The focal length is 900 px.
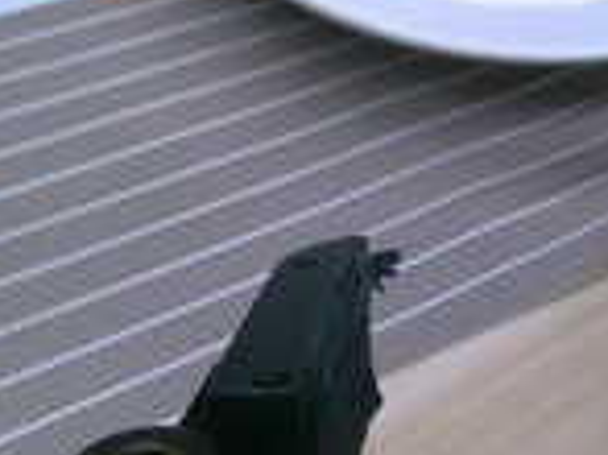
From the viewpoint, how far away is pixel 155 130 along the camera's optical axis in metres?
0.26

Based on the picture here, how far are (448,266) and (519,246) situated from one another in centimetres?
2.1

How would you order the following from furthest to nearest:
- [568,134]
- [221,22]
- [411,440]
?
1. [221,22]
2. [568,134]
3. [411,440]

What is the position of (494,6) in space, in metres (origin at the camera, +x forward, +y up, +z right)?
(0.254, 0.063, 0.055)

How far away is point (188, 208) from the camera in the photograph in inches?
9.51

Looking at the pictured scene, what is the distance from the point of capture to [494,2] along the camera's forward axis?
0.912 feet

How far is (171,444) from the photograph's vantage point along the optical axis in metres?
0.07

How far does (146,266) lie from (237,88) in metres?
0.06

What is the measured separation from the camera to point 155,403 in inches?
8.28

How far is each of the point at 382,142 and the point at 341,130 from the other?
0.01 m

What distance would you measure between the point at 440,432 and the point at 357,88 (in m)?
0.11

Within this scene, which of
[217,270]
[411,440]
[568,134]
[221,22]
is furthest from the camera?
[221,22]

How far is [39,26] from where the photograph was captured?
0.28 m

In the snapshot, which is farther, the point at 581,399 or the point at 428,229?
the point at 428,229

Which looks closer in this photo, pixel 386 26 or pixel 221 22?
pixel 386 26

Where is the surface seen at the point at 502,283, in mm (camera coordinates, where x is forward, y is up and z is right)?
(228, -14, 52)

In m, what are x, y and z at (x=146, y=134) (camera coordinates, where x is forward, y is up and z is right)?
(0.256, 0.025, -0.041)

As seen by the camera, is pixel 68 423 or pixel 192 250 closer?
pixel 68 423

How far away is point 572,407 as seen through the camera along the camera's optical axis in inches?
8.21

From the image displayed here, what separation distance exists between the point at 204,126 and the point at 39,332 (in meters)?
0.07

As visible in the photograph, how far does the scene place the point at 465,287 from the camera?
22.8 centimetres

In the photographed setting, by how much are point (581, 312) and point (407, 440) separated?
58 millimetres

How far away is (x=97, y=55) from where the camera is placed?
0.894 ft
